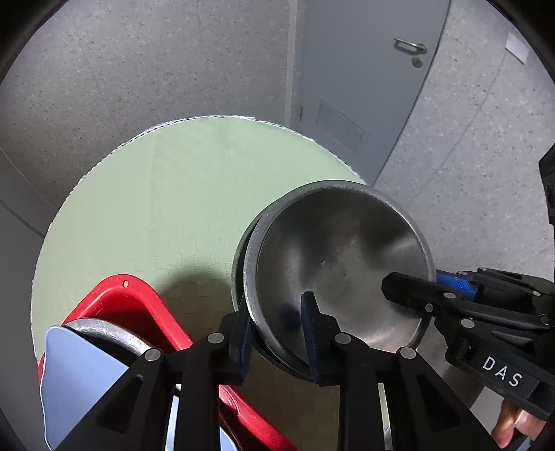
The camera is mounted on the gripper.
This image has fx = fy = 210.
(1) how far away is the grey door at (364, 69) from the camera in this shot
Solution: ~839 millimetres
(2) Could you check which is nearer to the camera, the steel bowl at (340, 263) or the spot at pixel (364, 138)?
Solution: The steel bowl at (340, 263)
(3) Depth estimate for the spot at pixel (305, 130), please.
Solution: ~1540 millimetres
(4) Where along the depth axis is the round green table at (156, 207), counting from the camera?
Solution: ~265 millimetres
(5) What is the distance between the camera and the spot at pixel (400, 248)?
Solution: ~146 millimetres
